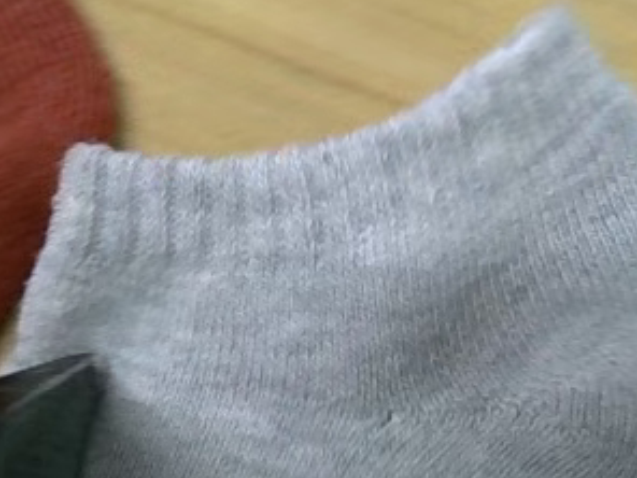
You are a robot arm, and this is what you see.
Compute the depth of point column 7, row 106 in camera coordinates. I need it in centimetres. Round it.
About 12 centimetres.
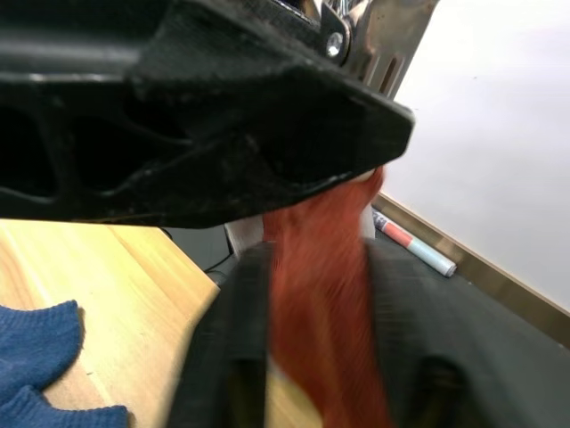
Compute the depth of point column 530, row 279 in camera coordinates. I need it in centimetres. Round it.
About 91 centimetres.
